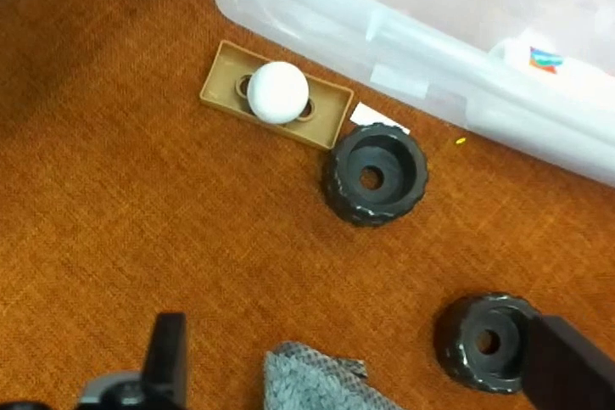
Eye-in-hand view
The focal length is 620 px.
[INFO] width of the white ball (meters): 0.035
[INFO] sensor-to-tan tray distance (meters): 0.385
